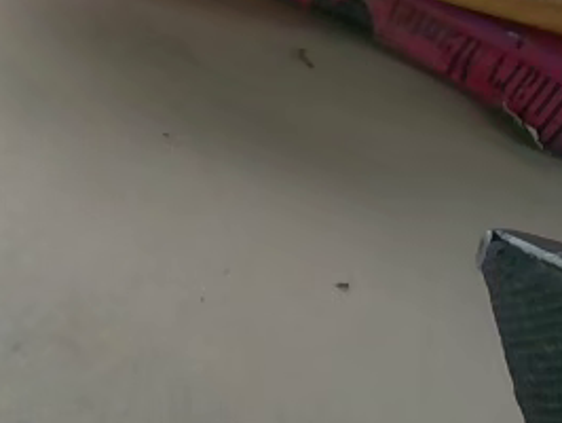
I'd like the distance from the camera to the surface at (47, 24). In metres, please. 0.202
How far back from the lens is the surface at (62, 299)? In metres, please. 0.153
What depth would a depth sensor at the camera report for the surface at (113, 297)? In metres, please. 0.157
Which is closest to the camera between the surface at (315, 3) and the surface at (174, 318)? surface at (174, 318)
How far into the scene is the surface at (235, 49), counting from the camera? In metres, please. 0.222
